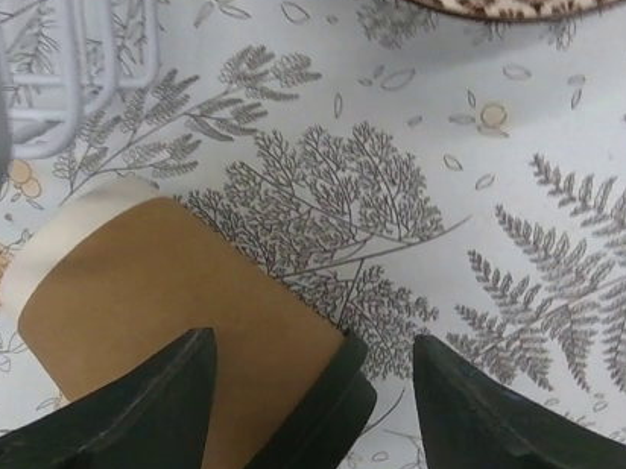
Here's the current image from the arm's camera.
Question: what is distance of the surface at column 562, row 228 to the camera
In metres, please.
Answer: 0.196 m, roughly.

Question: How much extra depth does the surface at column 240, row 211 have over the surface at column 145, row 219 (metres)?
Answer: The surface at column 240, row 211 is 0.046 m farther back.

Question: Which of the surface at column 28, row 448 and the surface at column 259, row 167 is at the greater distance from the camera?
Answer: Looks like the surface at column 259, row 167.

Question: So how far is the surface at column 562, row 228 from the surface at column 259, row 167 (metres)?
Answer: 0.105 m

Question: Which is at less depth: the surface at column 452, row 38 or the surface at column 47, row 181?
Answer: It's the surface at column 452, row 38.

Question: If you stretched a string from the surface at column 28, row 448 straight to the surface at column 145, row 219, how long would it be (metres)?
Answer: Roughly 0.103 m in a straight line.

